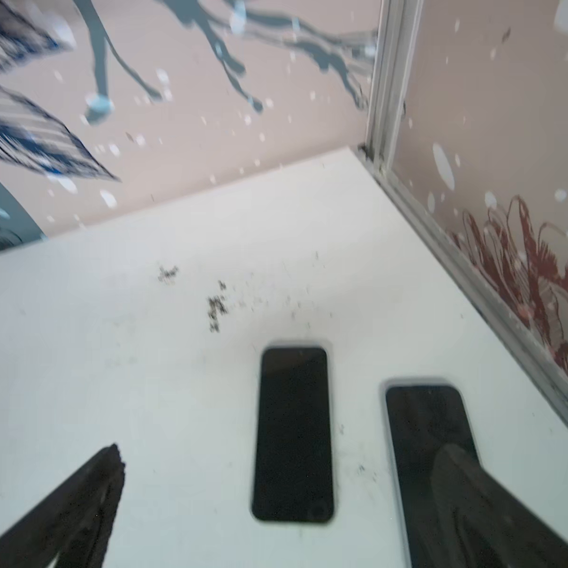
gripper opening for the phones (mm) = 71
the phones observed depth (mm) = 306
